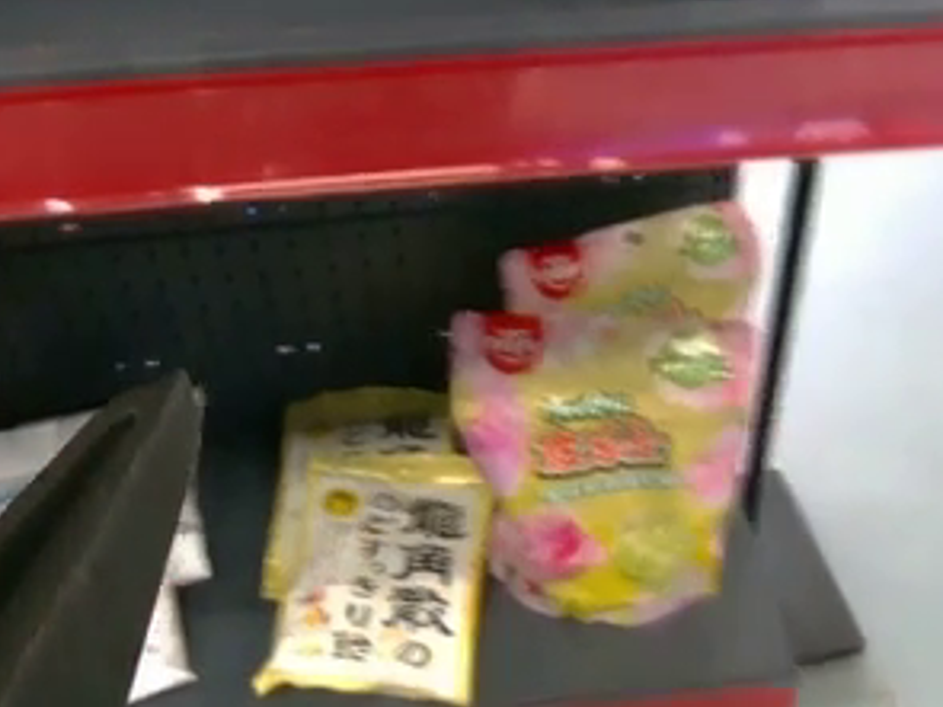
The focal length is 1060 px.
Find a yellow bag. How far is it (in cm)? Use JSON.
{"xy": [375, 590], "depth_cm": 68.7}
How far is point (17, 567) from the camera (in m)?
0.093
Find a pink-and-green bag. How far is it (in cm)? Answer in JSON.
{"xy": [621, 430], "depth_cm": 61.7}
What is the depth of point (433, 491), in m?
0.747
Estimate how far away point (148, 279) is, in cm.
76.5
